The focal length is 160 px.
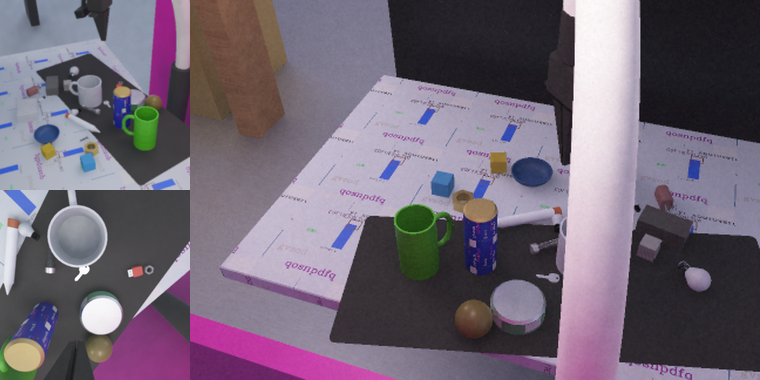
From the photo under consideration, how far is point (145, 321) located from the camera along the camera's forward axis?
0.80 m

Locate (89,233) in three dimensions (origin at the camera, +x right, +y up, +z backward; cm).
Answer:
(-1.0, 9.4, -29.8)

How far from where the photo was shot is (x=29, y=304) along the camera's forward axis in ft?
1.09

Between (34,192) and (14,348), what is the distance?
0.25m

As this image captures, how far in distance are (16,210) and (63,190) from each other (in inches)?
3.54

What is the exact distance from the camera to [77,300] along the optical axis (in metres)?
0.34

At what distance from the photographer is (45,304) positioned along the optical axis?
12.50 inches

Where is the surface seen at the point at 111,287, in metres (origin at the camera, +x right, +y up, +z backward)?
(0.035, -0.005, -0.334)

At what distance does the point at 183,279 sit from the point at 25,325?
2.631 feet

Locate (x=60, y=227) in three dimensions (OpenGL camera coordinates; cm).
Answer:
(-6.2, 10.4, -29.2)

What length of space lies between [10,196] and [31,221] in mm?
52

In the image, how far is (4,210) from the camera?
28.2 cm

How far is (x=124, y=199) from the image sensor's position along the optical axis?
0.952 ft

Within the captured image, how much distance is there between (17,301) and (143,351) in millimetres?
550

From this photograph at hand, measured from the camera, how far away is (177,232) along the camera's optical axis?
1.025ft

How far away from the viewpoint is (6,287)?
0.30 m

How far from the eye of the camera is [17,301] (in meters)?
0.33
